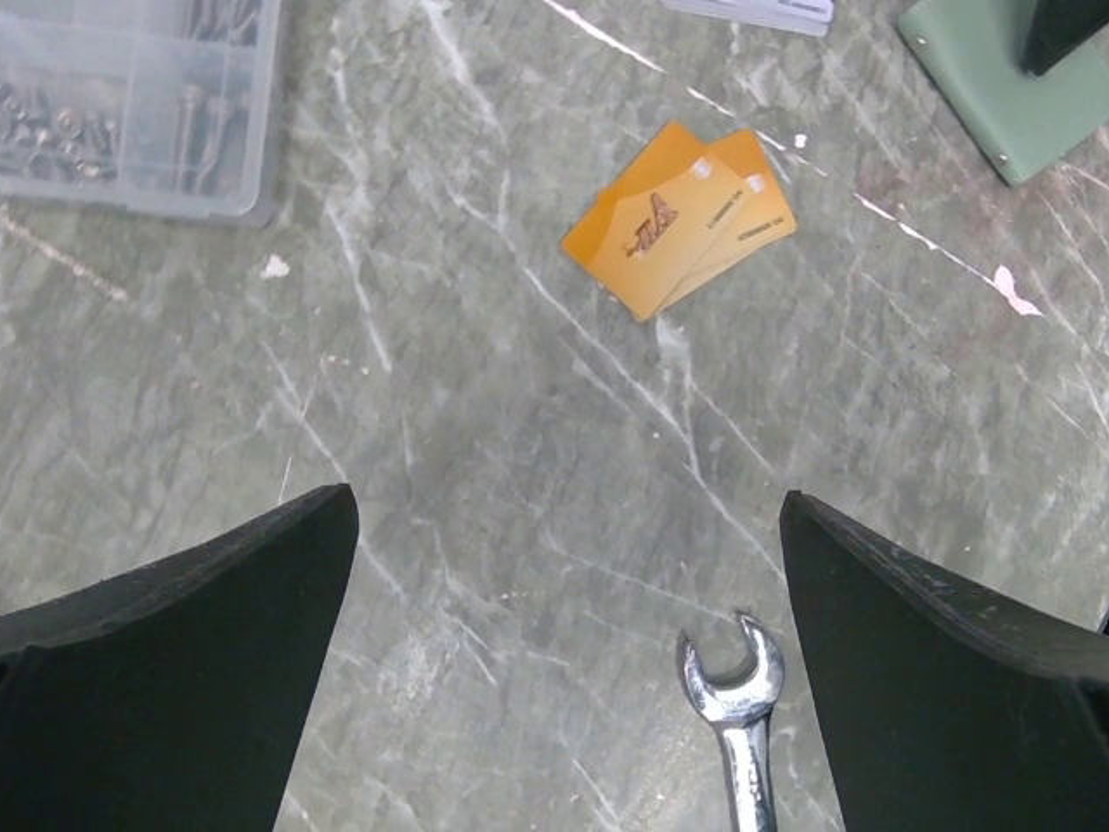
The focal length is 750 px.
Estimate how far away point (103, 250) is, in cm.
33.2
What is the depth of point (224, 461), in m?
0.332
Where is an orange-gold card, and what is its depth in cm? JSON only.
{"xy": [655, 221], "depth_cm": 35.8}
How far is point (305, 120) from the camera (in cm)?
34.6
